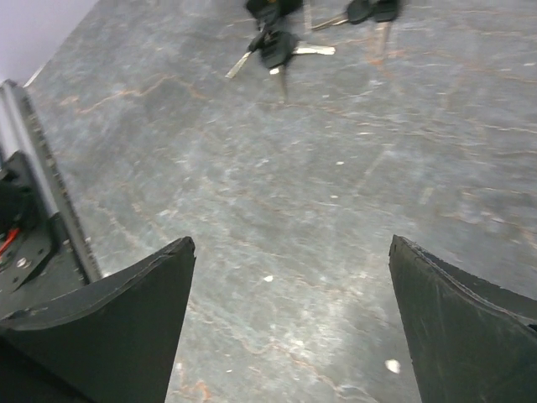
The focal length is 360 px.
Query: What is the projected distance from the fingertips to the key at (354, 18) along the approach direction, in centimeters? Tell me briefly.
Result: About 22.7cm.
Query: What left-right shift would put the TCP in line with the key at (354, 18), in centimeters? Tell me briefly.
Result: For the key at (354, 18): 5.1cm to the right.
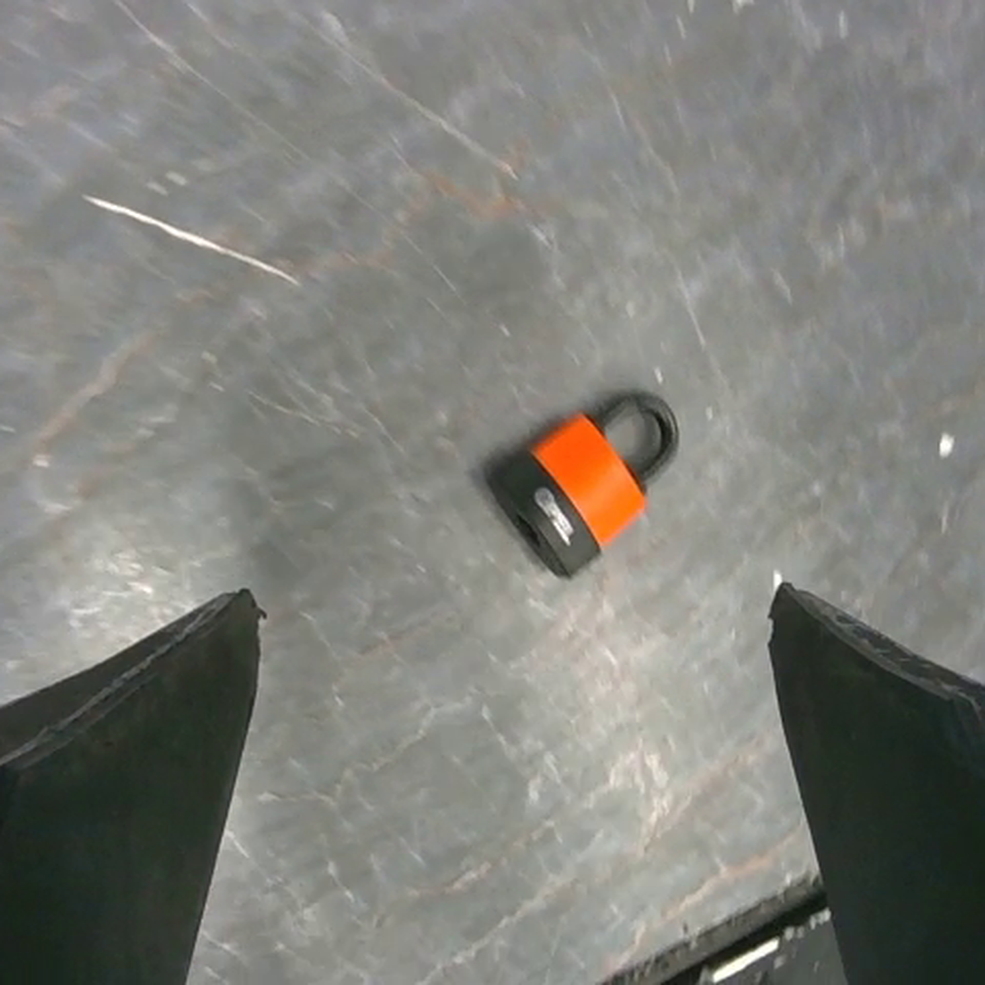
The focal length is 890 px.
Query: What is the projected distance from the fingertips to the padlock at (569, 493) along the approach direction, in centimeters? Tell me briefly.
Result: About 11.8cm.
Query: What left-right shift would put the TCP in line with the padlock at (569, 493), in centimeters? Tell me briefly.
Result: For the padlock at (569, 493): 1.7cm to the right.
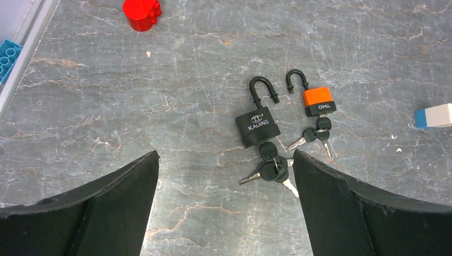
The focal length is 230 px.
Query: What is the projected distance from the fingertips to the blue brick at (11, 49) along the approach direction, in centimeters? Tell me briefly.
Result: About 23.6cm.
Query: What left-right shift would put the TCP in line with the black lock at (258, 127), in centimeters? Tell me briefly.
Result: For the black lock at (258, 127): 4.4cm to the right.
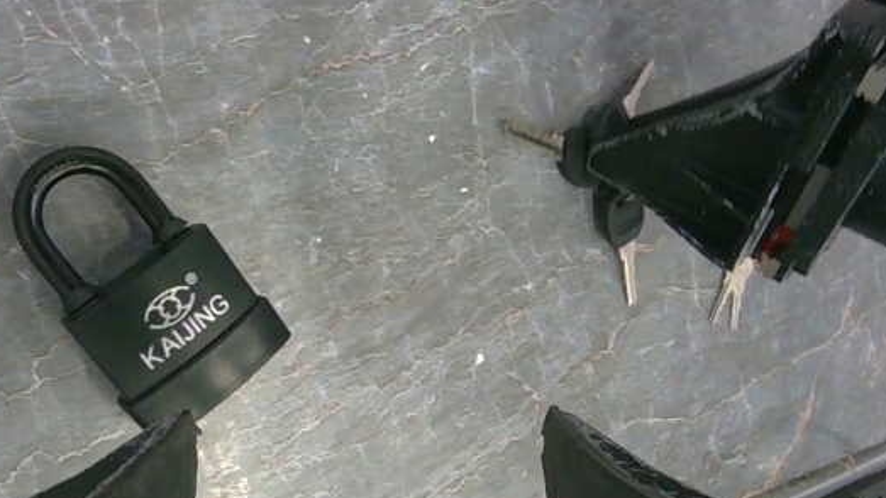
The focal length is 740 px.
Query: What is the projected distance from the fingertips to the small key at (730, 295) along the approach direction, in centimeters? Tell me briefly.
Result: About 19.9cm.
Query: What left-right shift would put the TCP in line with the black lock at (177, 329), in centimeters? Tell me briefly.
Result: For the black lock at (177, 329): 6.0cm to the left.
